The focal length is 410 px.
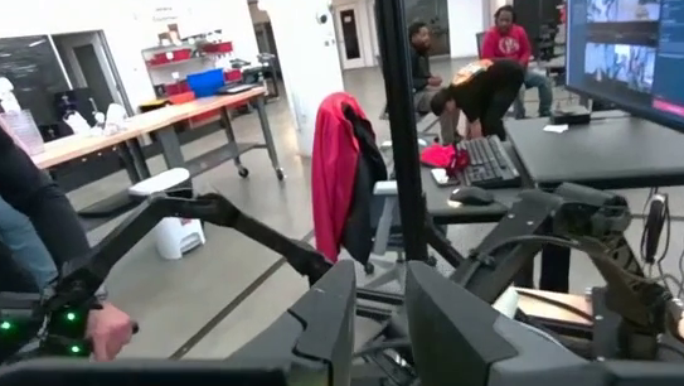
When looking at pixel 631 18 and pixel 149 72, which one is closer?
pixel 631 18

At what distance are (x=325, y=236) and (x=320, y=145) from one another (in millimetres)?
402

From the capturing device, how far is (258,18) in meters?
5.504

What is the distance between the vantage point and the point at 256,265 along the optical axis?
275.9cm

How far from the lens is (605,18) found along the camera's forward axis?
3.672ft

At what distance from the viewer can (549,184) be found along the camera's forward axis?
106.3 centimetres

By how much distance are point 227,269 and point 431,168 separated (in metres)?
1.814

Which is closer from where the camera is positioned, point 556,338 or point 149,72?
point 556,338

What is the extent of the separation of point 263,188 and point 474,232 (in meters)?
2.267

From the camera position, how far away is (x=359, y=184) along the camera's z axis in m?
1.789

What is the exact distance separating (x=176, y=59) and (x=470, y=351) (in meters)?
5.756

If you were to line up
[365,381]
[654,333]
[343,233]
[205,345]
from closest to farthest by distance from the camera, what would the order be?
[365,381], [654,333], [343,233], [205,345]

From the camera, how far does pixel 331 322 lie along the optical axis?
0.230 ft

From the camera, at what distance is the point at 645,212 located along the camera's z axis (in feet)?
4.711

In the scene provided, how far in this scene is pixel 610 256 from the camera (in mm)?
511

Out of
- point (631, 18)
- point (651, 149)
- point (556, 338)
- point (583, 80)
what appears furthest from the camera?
point (583, 80)

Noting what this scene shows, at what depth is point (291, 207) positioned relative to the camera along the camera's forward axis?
3.540 m

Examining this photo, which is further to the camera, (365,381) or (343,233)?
(343,233)

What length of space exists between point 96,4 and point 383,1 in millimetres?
5437

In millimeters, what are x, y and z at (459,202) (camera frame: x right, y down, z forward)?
(334, 28, 1168)

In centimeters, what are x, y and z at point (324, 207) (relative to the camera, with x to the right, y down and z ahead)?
(-7.8, 6.5, 179.9)

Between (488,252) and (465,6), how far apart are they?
540.7 cm

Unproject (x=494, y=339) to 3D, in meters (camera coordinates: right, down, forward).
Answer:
(0.024, 0.023, 0.064)
